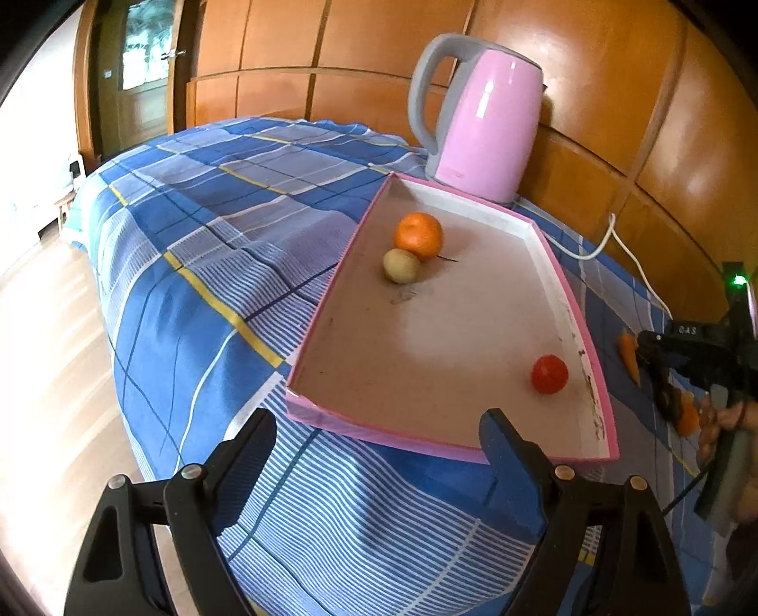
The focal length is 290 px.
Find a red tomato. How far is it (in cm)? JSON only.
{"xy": [548, 375], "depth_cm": 15.9}
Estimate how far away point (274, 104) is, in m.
0.640
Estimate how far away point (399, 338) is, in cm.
18.0
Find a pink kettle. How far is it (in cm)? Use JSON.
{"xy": [484, 122], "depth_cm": 28.2}
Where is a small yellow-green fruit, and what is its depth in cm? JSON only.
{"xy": [401, 265], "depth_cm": 20.1}
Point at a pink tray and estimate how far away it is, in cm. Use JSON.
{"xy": [331, 288], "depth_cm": 16.1}
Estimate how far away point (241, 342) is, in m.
0.157
